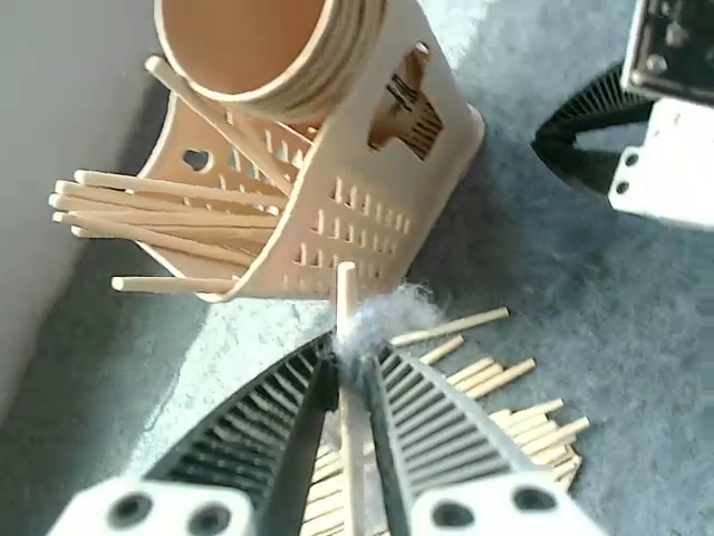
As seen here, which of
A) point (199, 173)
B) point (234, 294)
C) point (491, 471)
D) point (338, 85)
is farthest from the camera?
point (199, 173)

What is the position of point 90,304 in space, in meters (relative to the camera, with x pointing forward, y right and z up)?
(0.452, -0.238, -0.032)

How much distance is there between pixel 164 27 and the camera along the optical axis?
0.18 metres

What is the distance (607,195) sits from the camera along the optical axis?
20.1 cm

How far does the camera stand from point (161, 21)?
0.576 ft

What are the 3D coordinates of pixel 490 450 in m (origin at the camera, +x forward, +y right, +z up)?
(0.087, 0.023, -0.032)

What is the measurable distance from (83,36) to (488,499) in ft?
1.43

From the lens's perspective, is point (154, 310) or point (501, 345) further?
point (154, 310)

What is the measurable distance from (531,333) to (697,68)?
0.630 feet

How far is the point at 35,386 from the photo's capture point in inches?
18.63

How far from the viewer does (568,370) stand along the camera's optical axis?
0.927ft

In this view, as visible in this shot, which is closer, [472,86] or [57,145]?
[472,86]

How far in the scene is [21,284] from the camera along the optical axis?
447 millimetres

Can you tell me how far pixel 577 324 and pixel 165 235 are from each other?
220 mm

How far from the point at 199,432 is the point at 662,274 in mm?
260

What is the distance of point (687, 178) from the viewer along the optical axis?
17.0cm

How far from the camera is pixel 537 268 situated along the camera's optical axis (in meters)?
0.29
